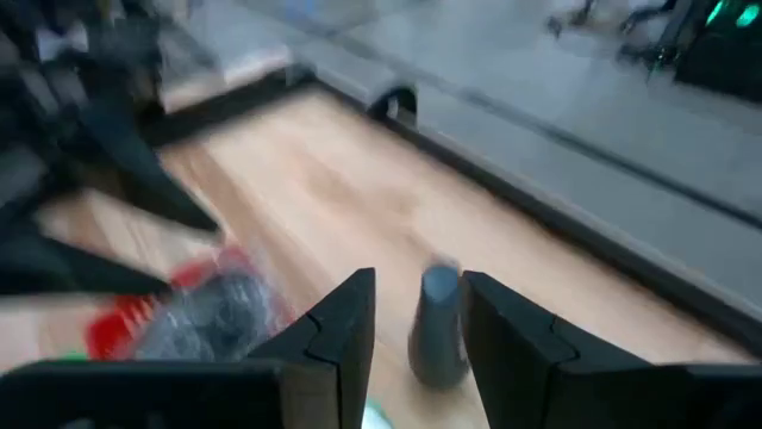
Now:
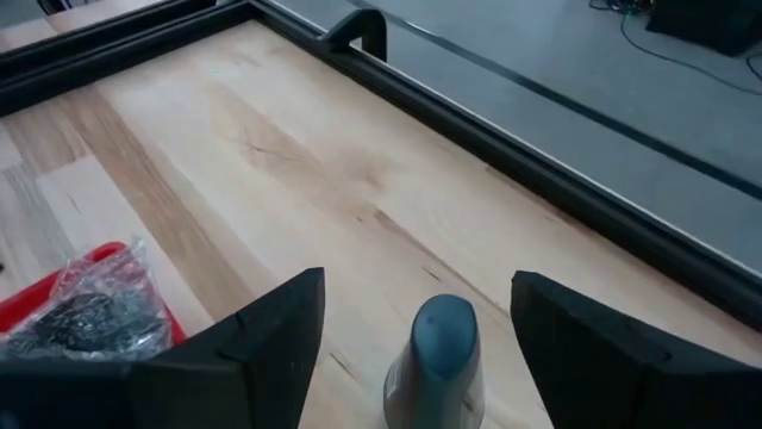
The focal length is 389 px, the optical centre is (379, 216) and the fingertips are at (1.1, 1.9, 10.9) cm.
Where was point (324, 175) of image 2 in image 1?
[368, 205]
